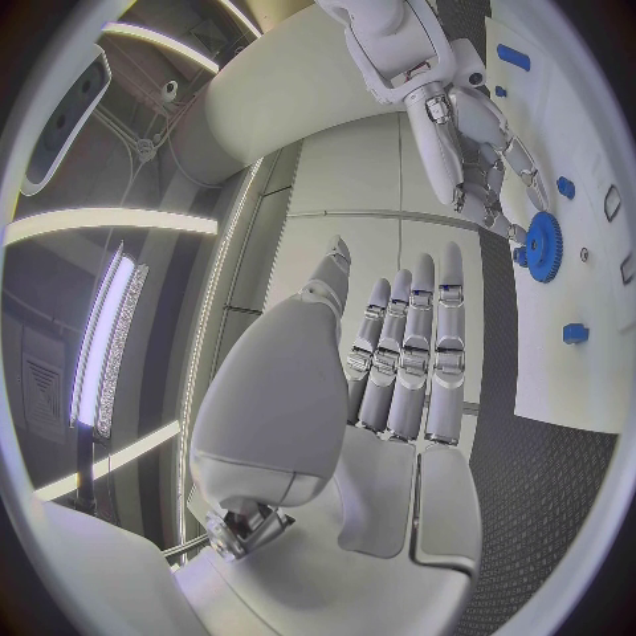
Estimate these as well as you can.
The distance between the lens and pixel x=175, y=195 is 1.6 m.
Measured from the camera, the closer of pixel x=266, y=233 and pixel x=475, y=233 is pixel x=475, y=233.
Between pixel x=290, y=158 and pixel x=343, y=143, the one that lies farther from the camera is pixel x=290, y=158.
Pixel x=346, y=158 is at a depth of 1.2 m.
